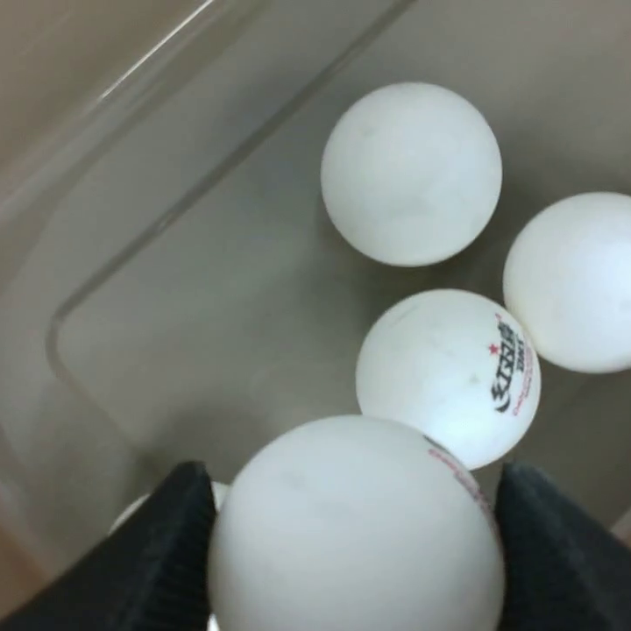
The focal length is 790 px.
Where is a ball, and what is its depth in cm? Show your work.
Position in the image: (410, 169)
Endpoints: (374, 258), (448, 90)
Apparent size = √((448 - 374)² + (258 - 90)²) = 184 px
Actual size ≈ 3.7 cm
Distance = focal length · actual size / apparent size = 790 · 3.7 / 184 = 15.9 cm
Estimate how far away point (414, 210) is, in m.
0.152
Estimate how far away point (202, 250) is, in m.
0.186
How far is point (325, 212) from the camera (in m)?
0.190
